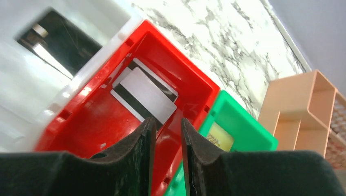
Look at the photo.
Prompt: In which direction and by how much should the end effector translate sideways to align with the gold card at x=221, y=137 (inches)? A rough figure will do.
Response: Right by 3 in

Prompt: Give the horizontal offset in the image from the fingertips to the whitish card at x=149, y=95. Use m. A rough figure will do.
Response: Left by 0.03 m

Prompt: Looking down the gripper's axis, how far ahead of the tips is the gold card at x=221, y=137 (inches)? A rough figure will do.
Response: 2 in

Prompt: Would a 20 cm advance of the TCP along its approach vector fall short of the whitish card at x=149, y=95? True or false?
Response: False

